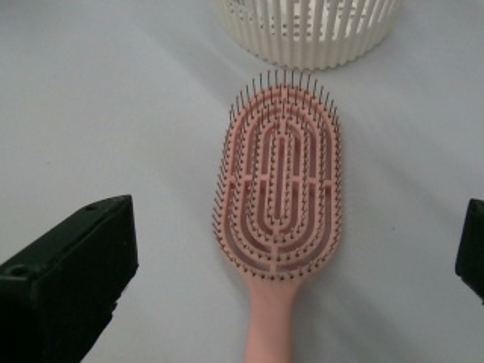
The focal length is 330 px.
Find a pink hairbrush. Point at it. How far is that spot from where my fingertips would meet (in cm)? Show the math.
Where the fingertips would meet: at (288, 200), depth ≈ 11.2 cm
Pink hairbrush: at (277, 210), depth ≈ 18.5 cm
Ahead = object depth - fingertip depth = 18.5 - 11.2 = 7.3 cm
Right of the fingertips ≈ 0.0 cm
Down from the fingertips ≈ 1.0 cm
Distance = sqrt(ahead^2 + right^2 + down^2) = sqrt(7.3^2 + 0.0^2 + 1.0^2) = 7.4 cm
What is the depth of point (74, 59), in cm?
25.5
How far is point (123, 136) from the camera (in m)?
0.225
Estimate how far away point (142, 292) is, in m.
0.185
